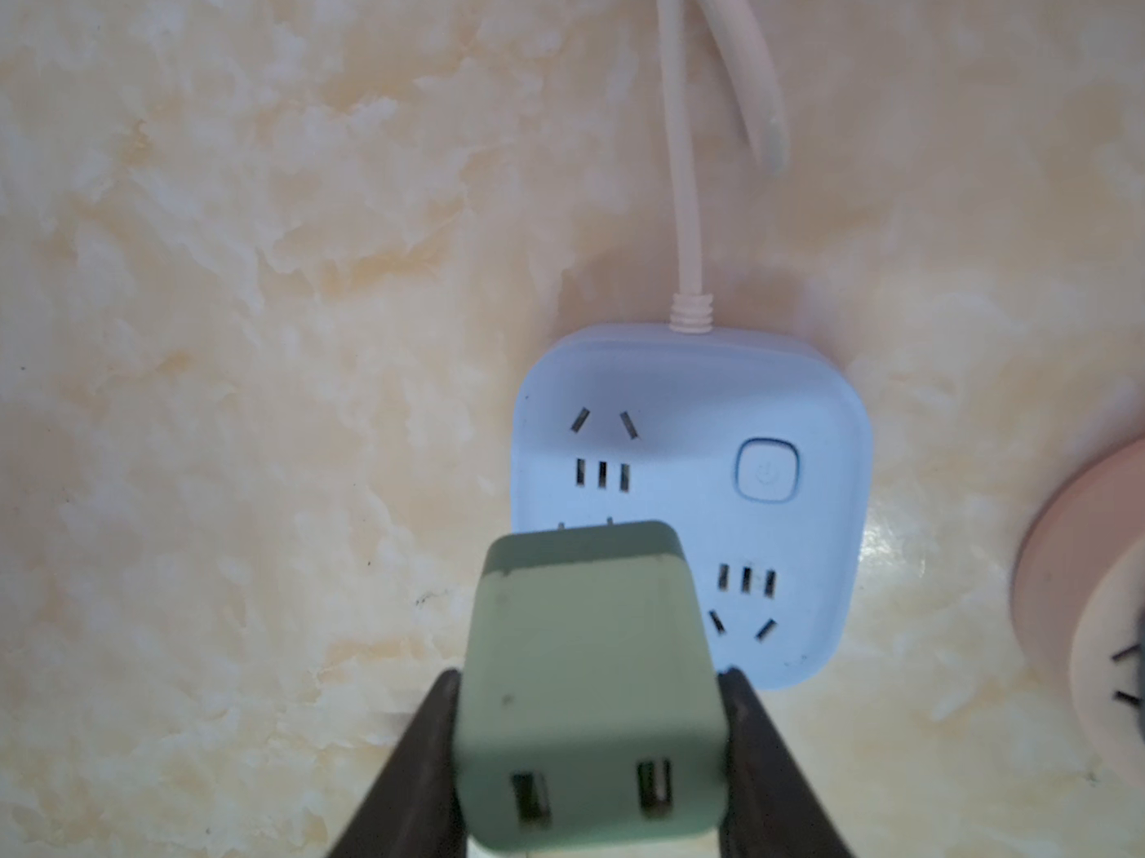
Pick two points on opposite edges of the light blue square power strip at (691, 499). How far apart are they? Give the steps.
True size ≈ 9.6 cm
Opposite edges: (512, 472), (863, 525)
Apparent size = √((863 - 512)² + (525 - 472)²) = 355 px
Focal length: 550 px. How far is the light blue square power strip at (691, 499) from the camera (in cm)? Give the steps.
Depth = focal length × true size / apparent size = 550 × 9.6 / 355 = 14.9 cm
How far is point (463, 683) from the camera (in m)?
0.09
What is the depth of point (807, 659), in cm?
15.6
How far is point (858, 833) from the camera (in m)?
0.20
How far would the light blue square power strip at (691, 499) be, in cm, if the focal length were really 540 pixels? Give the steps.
Depth = focal length × true size / apparent size = 540 × 9.6 / 355 = 14.6 cm
